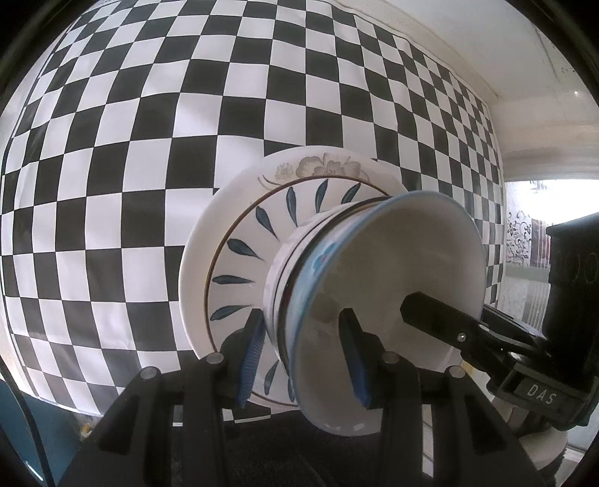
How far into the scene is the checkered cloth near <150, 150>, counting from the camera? 13.0cm, roughly.
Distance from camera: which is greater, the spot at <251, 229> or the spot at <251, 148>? That's the spot at <251, 148>.
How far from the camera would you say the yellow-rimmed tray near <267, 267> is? No yellow-rimmed tray in view, so I can't say.
